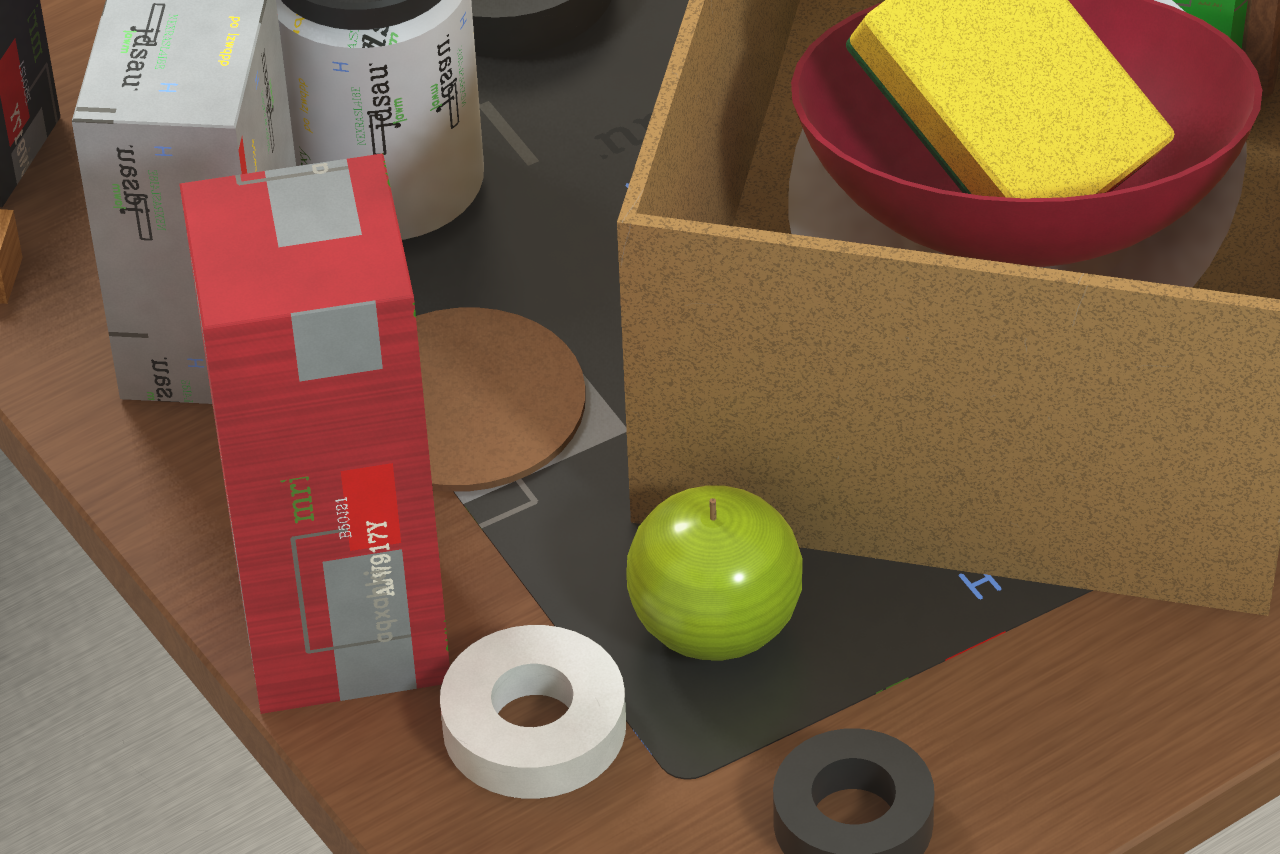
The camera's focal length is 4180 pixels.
**How far back from the lens is the box located at column 320, row 429? Reply in plain English.**
That's 5.0 ft.

**How far does pixel column 1275, row 695 sit from the box located at column 320, row 429? Reply in plain English.**
Estimated: 1.3 ft.

**How far is the coaster located at column 495, row 396 from me, looking through this camera? Reply in plain English.**
Somewhere near 5.7 ft.

**Estimate the camera's range to pixel column 596, row 541. Reply in plain English.**
It's roughly 5.6 ft from the lens.

**Give the depth of pixel column 958, row 92 relative to the camera. Reply in plain English.**
I'd estimate 5.5 ft.

**Compute the norm of the vector from pixel column 789, row 685 to the coaster located at column 495, row 396. Reply in plain English.**
Roughly 0.6 ft in a straight line.

**Camera distance of pixel column 1275, row 695? Reply in plain English.**
Maybe 5.4 ft.

**Less than 9 ft from the camera: is that where pixel column 1247, row 230 is?**
Yes.

